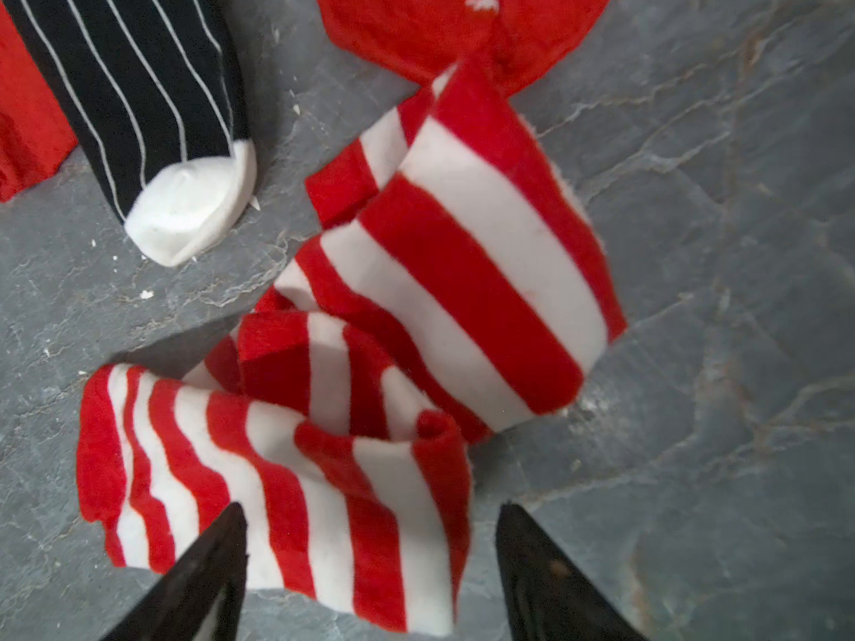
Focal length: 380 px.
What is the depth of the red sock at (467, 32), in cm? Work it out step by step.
Physical size ≈ 7.1 cm
Edge pixels: (327, 32), (587, 32)
Size in the image = 587 − 327 = 260 px
Distance from the camera = focal length × physical size / size in the image = 380 × 7.1 / 260 = 10.4 cm
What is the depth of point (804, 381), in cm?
10.3
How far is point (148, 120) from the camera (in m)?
0.128
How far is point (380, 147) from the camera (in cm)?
11.3
